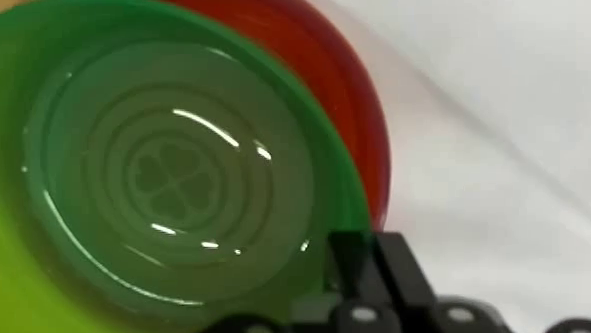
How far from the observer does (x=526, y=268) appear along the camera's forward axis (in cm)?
25.8

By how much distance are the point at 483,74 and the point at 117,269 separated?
5.20 inches

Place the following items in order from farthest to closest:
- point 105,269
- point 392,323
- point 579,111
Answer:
point 579,111, point 105,269, point 392,323

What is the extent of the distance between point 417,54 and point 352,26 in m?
0.023

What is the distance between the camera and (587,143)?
0.805ft

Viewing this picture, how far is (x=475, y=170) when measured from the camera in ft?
0.829

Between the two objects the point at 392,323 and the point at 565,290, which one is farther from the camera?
the point at 565,290

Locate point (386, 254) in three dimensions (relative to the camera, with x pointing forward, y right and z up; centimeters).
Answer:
(15.4, 1.9, -1.9)

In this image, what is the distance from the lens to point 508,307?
262 mm

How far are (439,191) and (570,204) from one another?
4.2 centimetres

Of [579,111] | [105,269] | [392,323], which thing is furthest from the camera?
[579,111]

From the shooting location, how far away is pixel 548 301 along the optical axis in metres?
0.260

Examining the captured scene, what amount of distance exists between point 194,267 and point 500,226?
0.362 ft

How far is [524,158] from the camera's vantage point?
249 millimetres

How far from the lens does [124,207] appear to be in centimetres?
20.5

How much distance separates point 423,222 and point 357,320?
0.461 ft

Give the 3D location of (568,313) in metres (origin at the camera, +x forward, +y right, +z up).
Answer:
(0.260, 0.094, -0.051)

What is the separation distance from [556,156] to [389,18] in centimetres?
7.1

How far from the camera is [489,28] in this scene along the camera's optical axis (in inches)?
9.50

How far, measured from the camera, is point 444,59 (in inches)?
9.68

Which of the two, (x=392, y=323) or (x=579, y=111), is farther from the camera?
(x=579, y=111)

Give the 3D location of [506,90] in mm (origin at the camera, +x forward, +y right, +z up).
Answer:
(245, 68, 24)
